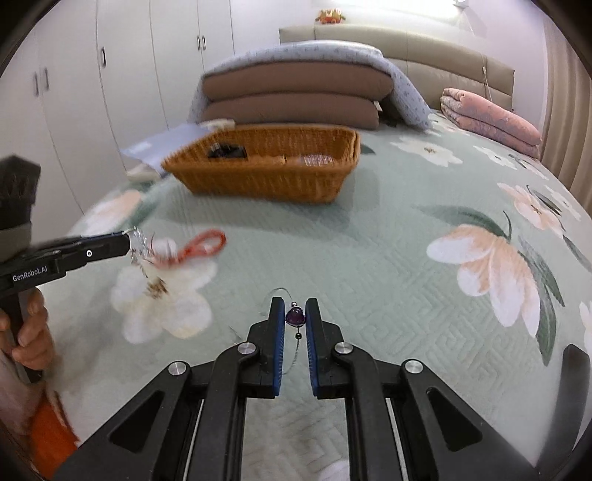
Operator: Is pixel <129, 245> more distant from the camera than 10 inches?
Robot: no
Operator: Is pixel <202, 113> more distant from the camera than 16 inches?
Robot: yes
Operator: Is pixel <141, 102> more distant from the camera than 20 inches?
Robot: yes
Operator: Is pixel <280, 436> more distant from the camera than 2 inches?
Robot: yes
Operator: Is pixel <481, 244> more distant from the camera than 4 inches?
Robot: yes
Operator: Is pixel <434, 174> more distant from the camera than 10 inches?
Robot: yes
